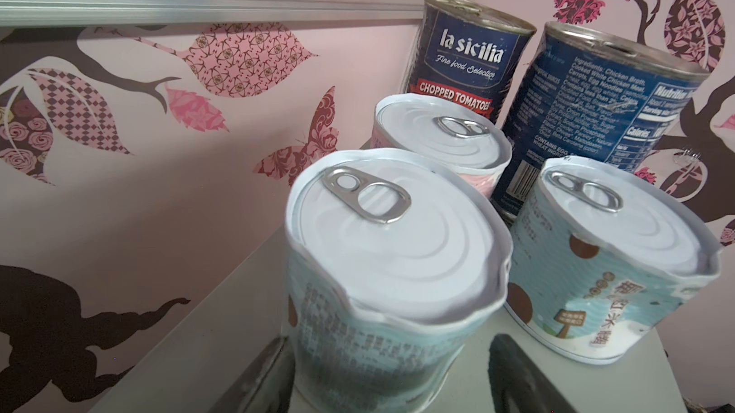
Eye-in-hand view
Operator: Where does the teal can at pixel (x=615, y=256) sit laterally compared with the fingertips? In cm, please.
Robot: right: 8.6 centimetres
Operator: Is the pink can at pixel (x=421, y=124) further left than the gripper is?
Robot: nope
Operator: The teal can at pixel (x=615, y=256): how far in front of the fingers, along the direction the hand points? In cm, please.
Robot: 2.8 centimetres
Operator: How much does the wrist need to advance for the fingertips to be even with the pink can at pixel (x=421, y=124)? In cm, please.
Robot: 9.5 centimetres
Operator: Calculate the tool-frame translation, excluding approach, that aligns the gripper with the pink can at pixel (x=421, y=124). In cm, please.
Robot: right: 1.9 centimetres, up: 4.1 centimetres
